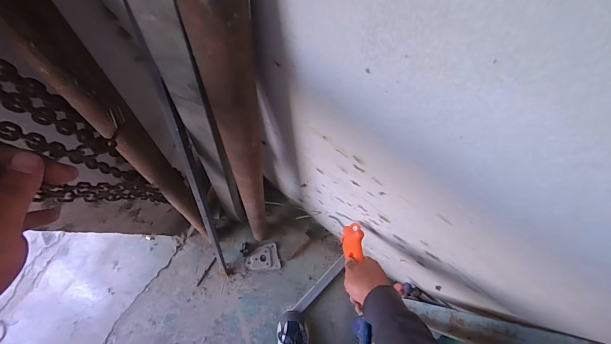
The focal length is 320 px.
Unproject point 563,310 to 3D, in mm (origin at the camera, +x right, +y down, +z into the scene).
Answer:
(283, 152, 352)

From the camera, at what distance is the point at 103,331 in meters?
1.104

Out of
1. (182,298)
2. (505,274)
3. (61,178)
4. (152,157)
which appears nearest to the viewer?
(61,178)

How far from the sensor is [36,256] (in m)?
1.183

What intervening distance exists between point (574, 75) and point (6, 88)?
433 mm

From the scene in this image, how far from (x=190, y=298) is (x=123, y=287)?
0.238 meters

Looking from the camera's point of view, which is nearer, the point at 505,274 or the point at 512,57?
the point at 512,57

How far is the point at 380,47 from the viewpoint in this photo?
0.195m

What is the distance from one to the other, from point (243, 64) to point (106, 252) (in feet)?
3.965

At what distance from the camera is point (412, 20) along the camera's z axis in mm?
162

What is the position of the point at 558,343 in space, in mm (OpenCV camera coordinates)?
(320, 217, 406)

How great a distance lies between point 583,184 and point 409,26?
0.132 meters

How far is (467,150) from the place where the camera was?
22.5cm

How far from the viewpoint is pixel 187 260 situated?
1.168 metres

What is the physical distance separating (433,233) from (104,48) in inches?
20.90

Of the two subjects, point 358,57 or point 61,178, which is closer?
point 358,57

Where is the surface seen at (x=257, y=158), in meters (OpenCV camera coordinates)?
(-0.069, -0.020, 0.455)

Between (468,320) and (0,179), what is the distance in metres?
0.680

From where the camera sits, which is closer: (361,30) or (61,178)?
(361,30)

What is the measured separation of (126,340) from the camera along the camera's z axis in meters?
1.110

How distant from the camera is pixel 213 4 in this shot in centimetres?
19.2

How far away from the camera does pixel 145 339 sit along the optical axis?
111.6cm

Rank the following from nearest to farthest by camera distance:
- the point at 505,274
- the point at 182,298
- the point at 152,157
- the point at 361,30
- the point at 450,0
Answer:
1. the point at 450,0
2. the point at 361,30
3. the point at 505,274
4. the point at 152,157
5. the point at 182,298
